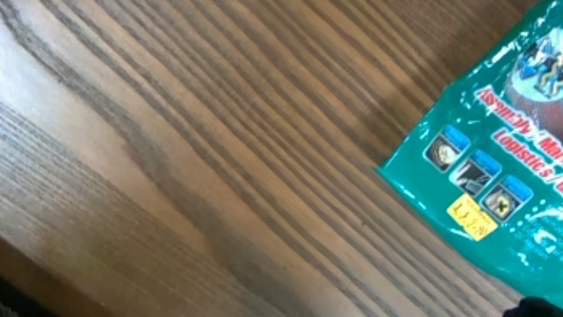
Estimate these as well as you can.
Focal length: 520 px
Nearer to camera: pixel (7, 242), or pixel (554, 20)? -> pixel (554, 20)
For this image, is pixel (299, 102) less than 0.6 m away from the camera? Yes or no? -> yes
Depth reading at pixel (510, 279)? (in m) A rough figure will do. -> 0.26 m
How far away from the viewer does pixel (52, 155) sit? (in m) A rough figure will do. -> 0.26 m
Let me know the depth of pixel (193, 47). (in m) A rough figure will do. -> 0.24 m
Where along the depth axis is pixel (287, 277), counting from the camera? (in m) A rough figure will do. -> 0.28 m
